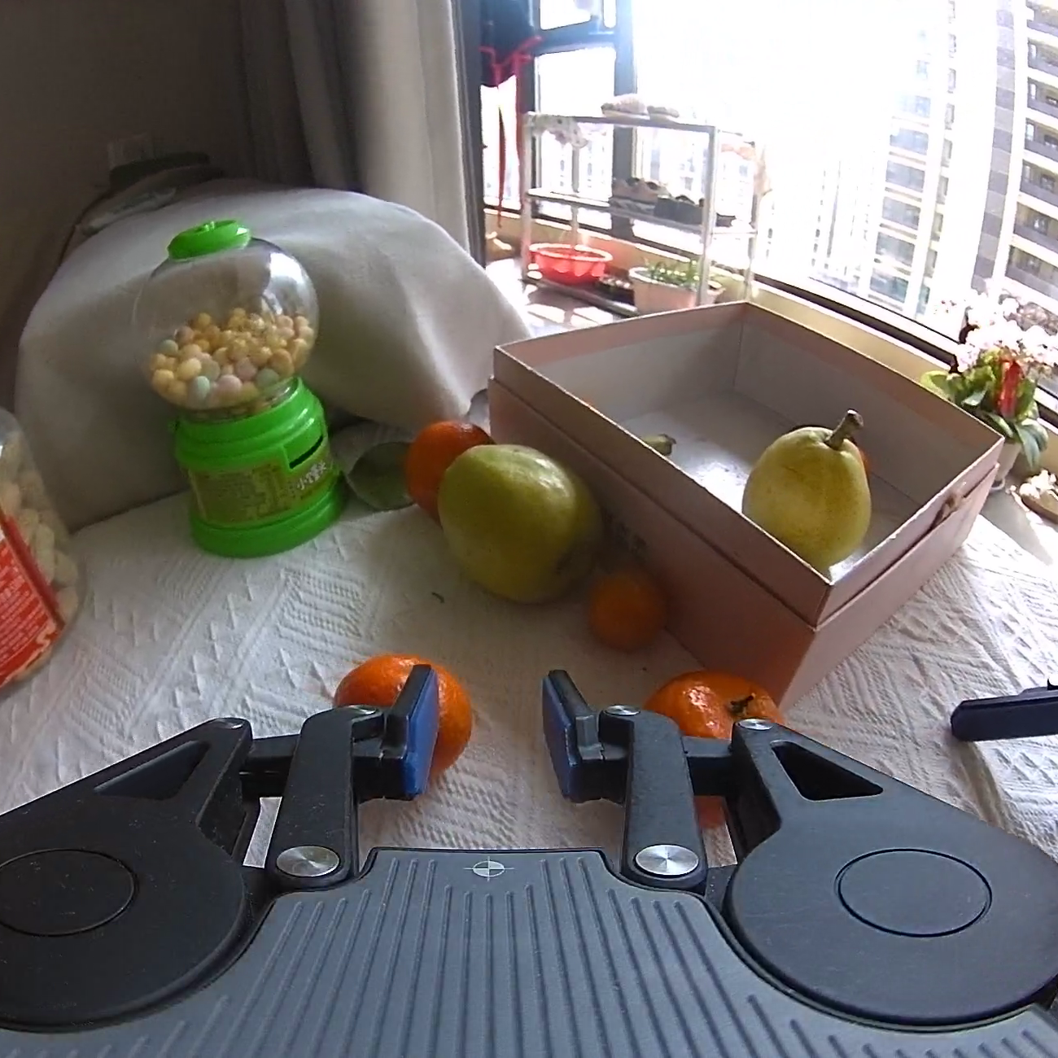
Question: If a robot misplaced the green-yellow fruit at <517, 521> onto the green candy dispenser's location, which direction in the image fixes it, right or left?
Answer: Right.

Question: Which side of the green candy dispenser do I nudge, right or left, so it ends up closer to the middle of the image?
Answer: Left.

